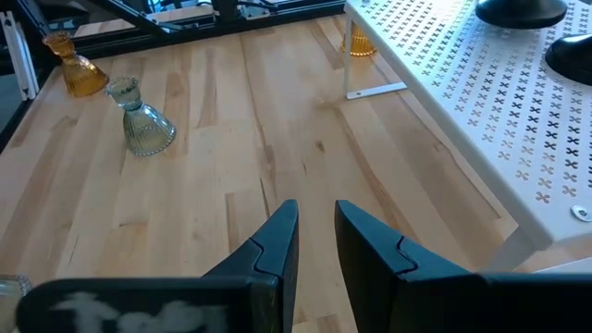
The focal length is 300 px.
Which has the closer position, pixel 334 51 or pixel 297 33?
pixel 334 51

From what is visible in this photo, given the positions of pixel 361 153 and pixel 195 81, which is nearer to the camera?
pixel 361 153

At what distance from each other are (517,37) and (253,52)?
420mm

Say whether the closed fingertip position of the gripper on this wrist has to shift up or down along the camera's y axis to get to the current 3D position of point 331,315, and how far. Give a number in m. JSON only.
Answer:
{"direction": "down", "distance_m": 0.114}

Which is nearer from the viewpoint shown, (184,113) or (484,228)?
(484,228)

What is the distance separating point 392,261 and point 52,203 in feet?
1.446

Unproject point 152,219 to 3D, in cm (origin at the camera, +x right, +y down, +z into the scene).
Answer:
(-16.2, 6.2, 34.0)

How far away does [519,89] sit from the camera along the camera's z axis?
22.6 centimetres

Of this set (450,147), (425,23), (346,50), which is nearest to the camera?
(425,23)

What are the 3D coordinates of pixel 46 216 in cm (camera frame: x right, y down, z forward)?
(-29.5, 6.2, 35.3)

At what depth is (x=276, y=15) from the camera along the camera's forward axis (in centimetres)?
62.8

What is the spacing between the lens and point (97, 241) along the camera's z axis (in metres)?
0.327

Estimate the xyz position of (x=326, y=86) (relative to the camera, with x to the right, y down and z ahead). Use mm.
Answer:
(50, -125, 480)

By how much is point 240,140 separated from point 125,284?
1.268 ft

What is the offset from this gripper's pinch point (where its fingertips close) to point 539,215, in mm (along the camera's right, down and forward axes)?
(118, 8, 47)

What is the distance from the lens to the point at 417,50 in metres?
0.271

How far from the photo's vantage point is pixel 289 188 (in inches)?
13.96

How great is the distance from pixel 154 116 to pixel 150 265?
0.201m

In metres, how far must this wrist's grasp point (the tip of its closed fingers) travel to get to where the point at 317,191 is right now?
0.240

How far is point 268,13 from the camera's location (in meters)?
0.632

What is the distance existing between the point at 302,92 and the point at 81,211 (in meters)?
0.339

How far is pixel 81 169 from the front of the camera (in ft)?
1.315

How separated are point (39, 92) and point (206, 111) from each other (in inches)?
13.38

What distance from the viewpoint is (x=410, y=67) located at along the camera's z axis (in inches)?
10.03

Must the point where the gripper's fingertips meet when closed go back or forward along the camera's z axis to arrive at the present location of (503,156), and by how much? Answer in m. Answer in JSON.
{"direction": "forward", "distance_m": 0.075}

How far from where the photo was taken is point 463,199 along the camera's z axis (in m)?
0.328

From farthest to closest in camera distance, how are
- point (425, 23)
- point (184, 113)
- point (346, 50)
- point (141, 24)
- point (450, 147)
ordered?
point (141, 24), point (184, 113), point (346, 50), point (450, 147), point (425, 23)
